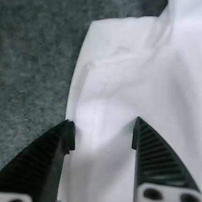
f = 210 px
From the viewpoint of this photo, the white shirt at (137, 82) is 4.5 inches away.
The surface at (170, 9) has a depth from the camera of 3.9 inches.
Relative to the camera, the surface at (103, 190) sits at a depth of 5.6 inches.
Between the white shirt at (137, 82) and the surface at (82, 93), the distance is 1.2 inches.
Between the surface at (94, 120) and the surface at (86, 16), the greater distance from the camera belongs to the surface at (94, 120).
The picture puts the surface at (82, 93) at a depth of 4.4 inches.
